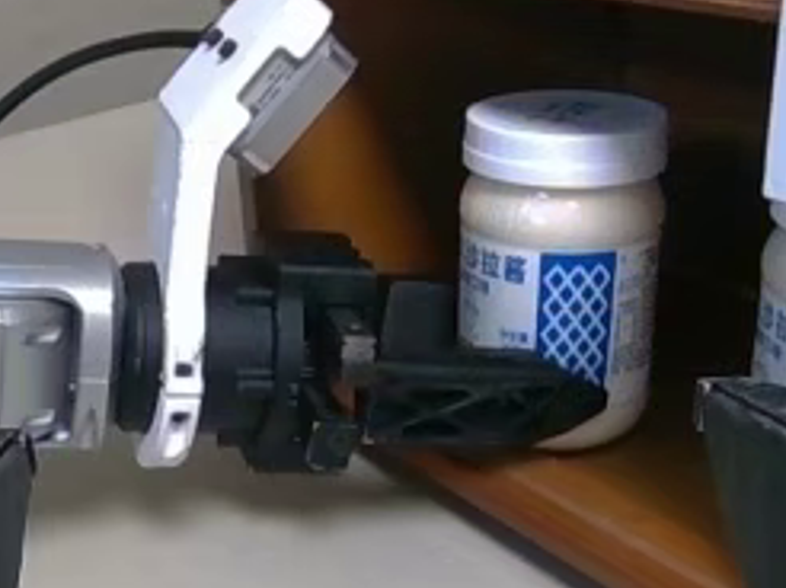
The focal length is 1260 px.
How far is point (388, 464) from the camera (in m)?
0.392
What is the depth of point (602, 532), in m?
0.310
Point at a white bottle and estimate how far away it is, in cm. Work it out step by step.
Location: (560, 212)
Edges: (461, 264), (652, 274)
Span in the image = √((652 - 461)² + (274 - 264)²) = 191 px
Real span ≈ 4.9 cm
Depth = focal length · real span / span in the image = 1260 · 4.9 / 191 = 32.3 cm
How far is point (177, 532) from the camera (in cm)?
36.2
